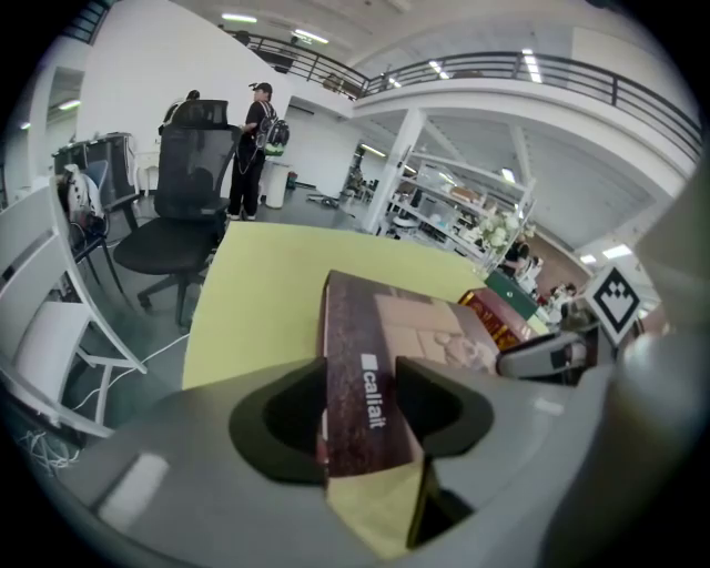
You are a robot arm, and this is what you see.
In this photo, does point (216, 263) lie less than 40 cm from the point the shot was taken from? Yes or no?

yes

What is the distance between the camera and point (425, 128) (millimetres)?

2587 mm

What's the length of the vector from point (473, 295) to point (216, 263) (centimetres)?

47 cm

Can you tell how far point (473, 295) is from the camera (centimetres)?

31 cm

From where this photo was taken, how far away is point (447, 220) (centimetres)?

210 cm

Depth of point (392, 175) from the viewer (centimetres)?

253 cm

